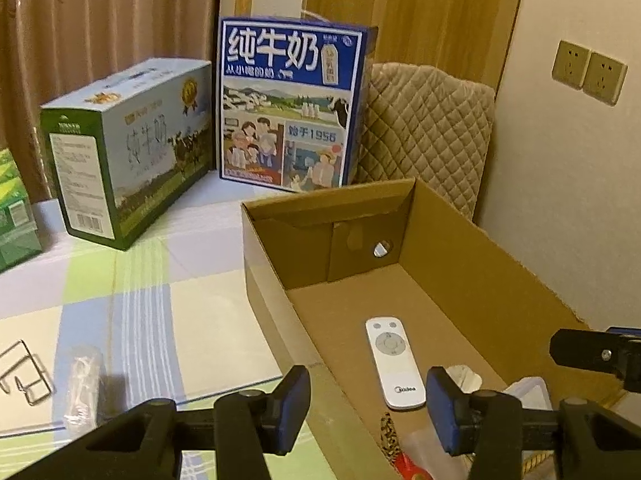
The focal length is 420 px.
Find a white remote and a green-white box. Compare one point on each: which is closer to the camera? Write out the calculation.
White remote: at (397, 372), depth ≈ 40.5 cm
Green-white box: at (130, 141), depth ≈ 45.4 cm
Depths: 40.5 < 45.4
Closer to the camera: white remote
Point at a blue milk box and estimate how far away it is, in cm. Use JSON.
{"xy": [292, 82], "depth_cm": 56.3}
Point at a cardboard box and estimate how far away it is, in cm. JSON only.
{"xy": [466, 302], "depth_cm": 46.2}
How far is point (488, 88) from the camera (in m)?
0.83
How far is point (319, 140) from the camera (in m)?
0.61
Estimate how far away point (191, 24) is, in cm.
116.0
